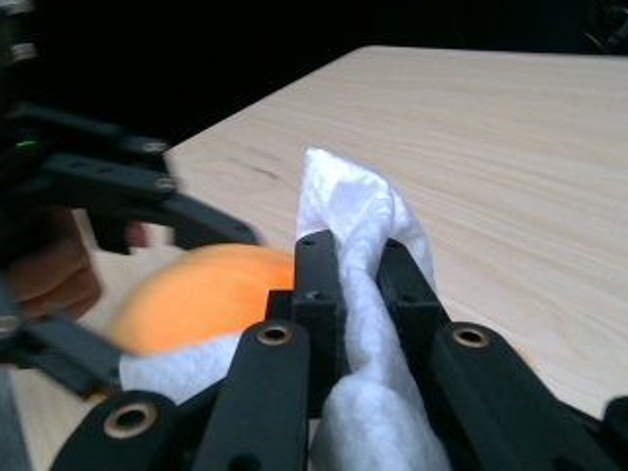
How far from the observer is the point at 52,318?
0.102 meters

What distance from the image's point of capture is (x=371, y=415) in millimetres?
64

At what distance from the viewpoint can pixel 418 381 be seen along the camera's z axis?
0.078 m

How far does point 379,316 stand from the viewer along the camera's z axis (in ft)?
0.263

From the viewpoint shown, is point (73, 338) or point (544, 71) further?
point (544, 71)

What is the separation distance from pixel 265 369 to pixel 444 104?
446mm

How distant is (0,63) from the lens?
0.143m

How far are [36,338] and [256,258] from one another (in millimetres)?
60

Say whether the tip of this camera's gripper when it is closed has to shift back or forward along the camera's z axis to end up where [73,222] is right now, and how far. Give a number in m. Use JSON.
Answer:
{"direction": "forward", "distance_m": 0.069}

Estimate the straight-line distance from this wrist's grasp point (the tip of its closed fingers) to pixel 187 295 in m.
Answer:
0.042

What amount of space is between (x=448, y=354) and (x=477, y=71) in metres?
0.514

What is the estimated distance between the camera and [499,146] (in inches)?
14.39

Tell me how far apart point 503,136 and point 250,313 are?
0.342 m

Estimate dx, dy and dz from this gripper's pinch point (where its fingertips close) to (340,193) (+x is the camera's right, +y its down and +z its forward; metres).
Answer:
(0.001, -0.018, 0.009)

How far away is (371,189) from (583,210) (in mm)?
232

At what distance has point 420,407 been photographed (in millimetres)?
71

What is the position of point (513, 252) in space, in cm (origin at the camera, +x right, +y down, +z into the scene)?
(12.4, 1.0, 26.8)

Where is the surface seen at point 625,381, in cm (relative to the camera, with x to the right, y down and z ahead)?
(13.8, 6.5, 19.2)

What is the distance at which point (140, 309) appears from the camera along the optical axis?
4.73 inches

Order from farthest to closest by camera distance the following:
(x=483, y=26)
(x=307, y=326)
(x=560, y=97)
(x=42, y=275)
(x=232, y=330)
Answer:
(x=483, y=26) > (x=560, y=97) > (x=42, y=275) > (x=232, y=330) > (x=307, y=326)

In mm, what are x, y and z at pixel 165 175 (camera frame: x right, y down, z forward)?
(-56, -22, 159)

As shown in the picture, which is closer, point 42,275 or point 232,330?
point 232,330

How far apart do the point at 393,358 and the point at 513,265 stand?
8.44 inches

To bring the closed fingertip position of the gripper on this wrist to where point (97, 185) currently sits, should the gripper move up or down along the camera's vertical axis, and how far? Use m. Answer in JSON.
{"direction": "up", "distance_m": 0.024}

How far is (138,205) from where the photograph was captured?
0.514 ft

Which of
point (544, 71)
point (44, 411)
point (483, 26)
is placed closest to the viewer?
point (44, 411)

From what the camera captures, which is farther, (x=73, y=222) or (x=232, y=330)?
(x=73, y=222)
